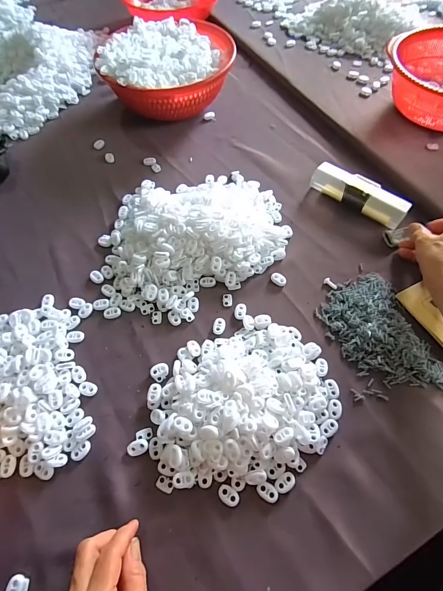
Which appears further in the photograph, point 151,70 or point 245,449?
point 151,70

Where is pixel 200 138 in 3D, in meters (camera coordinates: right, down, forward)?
(-0.042, -0.311, 0.638)

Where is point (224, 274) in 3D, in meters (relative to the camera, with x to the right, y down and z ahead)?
(0.004, -0.030, 0.457)

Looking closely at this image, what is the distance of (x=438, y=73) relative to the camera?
0.671 metres

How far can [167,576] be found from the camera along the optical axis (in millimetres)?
307

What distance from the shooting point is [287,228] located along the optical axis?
1.649 ft

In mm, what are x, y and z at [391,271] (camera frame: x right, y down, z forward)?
(246, -35, 469)

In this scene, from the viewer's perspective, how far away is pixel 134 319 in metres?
0.439

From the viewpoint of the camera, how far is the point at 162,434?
0.356 metres

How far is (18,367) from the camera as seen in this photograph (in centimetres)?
39.6

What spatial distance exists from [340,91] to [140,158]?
1.445ft

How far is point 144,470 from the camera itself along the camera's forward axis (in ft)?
1.150

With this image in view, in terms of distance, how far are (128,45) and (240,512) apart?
0.768 metres

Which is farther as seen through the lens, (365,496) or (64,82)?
(64,82)

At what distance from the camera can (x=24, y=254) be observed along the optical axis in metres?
0.503

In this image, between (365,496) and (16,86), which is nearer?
(365,496)

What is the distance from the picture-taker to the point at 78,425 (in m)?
0.371

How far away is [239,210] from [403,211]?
24.6cm

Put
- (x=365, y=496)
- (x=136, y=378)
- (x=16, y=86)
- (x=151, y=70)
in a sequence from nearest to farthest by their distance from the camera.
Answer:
1. (x=365, y=496)
2. (x=136, y=378)
3. (x=151, y=70)
4. (x=16, y=86)

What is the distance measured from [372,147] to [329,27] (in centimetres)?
41.9

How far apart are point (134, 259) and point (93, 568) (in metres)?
0.337

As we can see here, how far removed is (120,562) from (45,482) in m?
0.127

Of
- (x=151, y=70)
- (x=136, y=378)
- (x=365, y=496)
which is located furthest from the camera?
(x=151, y=70)
